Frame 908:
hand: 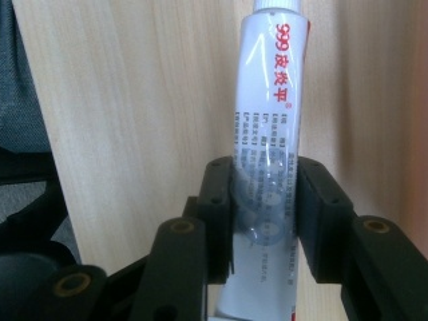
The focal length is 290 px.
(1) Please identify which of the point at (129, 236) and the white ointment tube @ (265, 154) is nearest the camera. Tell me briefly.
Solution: The white ointment tube @ (265, 154), it seems.
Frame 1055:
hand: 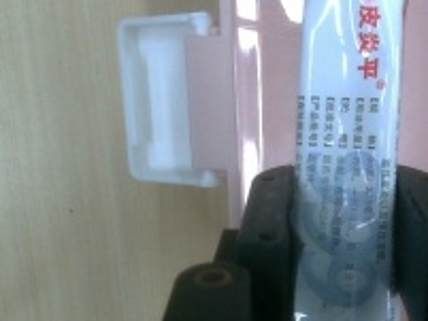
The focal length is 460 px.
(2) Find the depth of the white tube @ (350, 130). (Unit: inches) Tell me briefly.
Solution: Looks like 3 in.
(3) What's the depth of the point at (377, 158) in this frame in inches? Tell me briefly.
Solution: Estimated at 3 in.
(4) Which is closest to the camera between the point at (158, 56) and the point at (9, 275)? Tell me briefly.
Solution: I'd say the point at (158, 56).
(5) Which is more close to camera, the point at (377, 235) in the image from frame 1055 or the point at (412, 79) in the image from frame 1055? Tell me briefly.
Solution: Going with the point at (377, 235) in the image from frame 1055.
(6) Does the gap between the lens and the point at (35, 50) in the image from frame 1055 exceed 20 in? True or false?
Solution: false
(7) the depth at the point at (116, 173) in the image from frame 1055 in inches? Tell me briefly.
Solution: About 10 in from the camera.
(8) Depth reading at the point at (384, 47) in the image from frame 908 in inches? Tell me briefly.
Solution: Estimated at 6 in.
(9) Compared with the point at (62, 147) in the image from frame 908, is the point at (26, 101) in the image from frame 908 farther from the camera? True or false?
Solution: true
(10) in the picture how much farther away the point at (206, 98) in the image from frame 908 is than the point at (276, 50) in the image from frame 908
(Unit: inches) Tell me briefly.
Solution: About 4 in further away.
